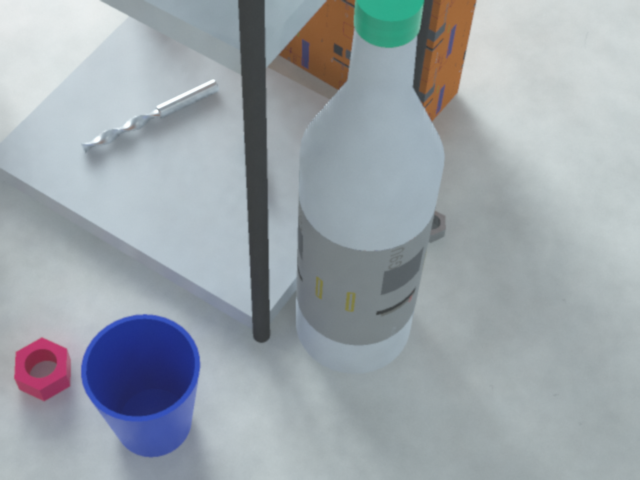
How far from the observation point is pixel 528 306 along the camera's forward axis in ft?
2.51

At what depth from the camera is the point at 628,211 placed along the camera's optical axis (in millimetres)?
808

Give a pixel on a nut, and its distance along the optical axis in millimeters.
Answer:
(37, 356), 724 millimeters

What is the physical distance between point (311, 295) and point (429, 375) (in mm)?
111

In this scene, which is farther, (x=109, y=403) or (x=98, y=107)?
(x=98, y=107)

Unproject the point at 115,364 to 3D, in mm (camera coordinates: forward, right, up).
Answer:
(682, -123, -75)

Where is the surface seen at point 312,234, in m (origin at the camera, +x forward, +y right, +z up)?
(0.620, -0.004, 0.003)

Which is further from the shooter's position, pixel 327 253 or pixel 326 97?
pixel 326 97

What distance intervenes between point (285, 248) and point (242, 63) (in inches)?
10.28

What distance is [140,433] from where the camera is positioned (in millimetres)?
650

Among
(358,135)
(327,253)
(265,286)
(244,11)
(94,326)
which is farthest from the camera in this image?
(94,326)

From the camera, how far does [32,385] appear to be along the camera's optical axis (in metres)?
0.70

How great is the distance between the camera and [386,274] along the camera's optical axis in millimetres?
631

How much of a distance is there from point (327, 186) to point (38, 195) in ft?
0.95

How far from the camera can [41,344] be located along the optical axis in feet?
2.36

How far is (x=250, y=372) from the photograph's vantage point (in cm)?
73.2

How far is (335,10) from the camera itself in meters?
0.79

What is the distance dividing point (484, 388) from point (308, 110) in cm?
24.1
